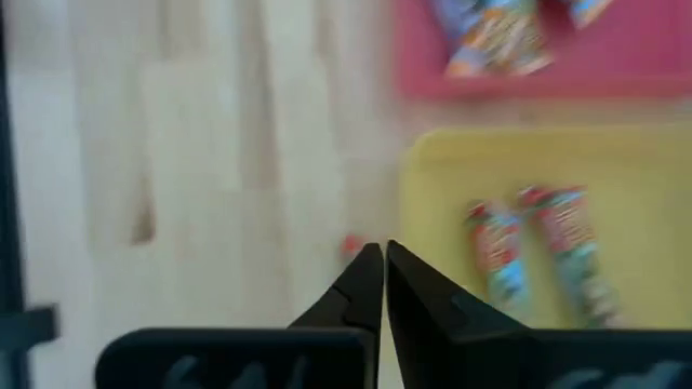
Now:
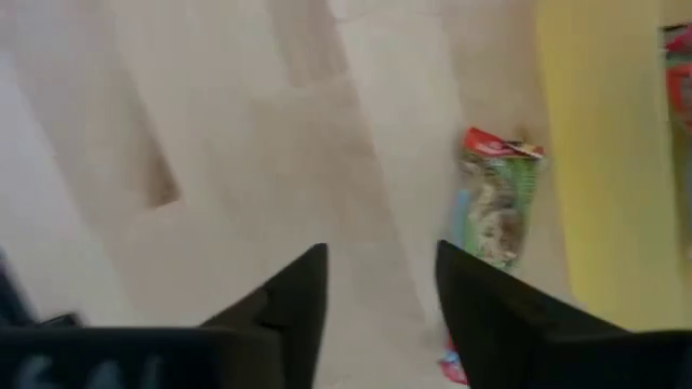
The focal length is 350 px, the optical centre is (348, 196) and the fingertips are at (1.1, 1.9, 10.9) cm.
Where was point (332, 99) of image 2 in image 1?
[265, 201]
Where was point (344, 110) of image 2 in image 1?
[272, 209]
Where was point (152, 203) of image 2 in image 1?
[135, 238]
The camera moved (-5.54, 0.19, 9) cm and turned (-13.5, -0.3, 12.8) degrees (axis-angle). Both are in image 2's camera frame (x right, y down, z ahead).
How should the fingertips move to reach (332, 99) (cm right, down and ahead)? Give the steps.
Same point in image 1: (265, 201)
Lens distortion: small
Corrected for the turn = (265, 201) rotated by (13.5, 0.3, -12.8) degrees = (259, 137)
Parallax in x = 259 - 332 = -73 px
Pixels from centre = 259 - 348 = -89 px
Depth = (focal length * move right - pixels from centre * move ahead) / parallax = (350 * (-5.54) - (-89) * 9) / (-73) = (-1939 - (-801)) / (-73) = -1138 / (-73) = 15.6 cm
Right of the camera = (x - centre x) * depth / focal length = (332 - 348) * 15.6 / 350 = -0.7 cm
Down from the camera = (y - centre y) * depth / focal length = (99 - 196) * 15.6 / 350 = -4.3 cm
Offset = (right, down, depth) - fingertips = (-0.7, -4.3, 15.6) - (1.1, 1.9, 10.9) = (-1.8, -6.2, 4.7) cm
Between the fingers? no
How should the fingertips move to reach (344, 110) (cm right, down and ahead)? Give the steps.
Same point in image 1: (272, 209)
Lens distortion: small
Corrected for the turn = (272, 209) rotated by (13.5, 0.3, -12.8) degrees = (268, 143)
Parallax in x = 268 - 344 = -76 px
Pixels from centre = 268 - 348 = -80 px
Depth = (focal length * move right - pixels from centre * move ahead) / parallax = (350 * (-5.54) - (-80) * 9) / (-76) = (-1939 - (-720)) / (-76) = -1219 / (-76) = 16.0 cm
Right of the camera = (x - centre x) * depth / focal length = (344 - 348) * 16.0 / 350 = -0.2 cm
Down from the camera = (y - centre y) * depth / focal length = (110 - 196) * 16.0 / 350 = -3.9 cm
Offset = (right, down, depth) - fingertips = (-0.2, -3.9, 16.0) - (1.1, 1.9, 10.9) = (-1.3, -5.8, 5.1) cm
Between the fingers? no
